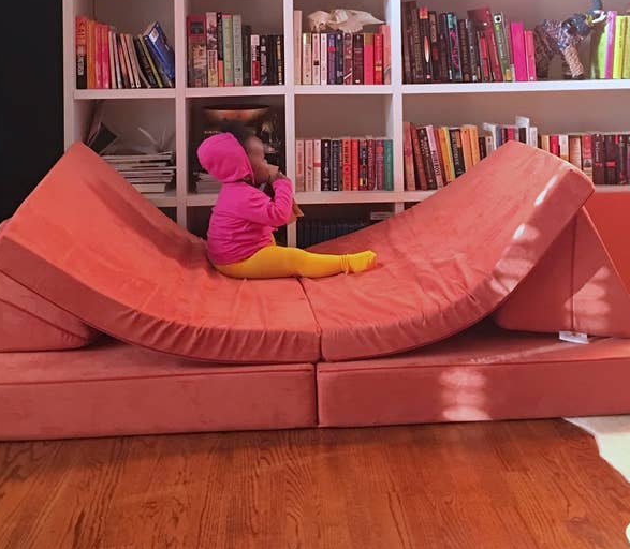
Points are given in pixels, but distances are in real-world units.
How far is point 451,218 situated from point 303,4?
1452 mm

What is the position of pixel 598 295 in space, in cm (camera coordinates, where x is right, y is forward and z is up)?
(77, 279, -6)

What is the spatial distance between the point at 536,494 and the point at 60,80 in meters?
3.05

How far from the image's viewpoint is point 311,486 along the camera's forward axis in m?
2.34

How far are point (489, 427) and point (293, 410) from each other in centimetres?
52

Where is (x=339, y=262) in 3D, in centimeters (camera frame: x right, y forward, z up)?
(8, 335, 4)

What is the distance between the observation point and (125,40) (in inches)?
157

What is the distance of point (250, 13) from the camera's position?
4.34 meters

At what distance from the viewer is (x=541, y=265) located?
9.24 ft

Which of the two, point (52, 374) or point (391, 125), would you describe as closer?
point (52, 374)

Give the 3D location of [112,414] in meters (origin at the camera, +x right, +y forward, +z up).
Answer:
(-0.52, 2.63, -0.36)

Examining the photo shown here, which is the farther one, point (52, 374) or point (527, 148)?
point (527, 148)

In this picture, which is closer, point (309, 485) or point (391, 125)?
point (309, 485)

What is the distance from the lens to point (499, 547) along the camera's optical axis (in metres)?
2.02

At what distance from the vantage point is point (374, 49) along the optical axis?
4.05m

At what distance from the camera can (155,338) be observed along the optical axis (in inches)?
102

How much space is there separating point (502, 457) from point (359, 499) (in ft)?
1.42

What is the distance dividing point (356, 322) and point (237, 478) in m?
0.57

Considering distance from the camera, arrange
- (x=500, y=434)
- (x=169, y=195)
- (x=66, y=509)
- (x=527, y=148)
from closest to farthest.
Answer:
(x=66, y=509) → (x=500, y=434) → (x=527, y=148) → (x=169, y=195)

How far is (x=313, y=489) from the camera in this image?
7.62 feet

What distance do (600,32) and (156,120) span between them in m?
1.88

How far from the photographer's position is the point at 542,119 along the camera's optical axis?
4.50m

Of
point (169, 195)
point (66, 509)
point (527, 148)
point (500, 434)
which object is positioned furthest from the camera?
point (169, 195)
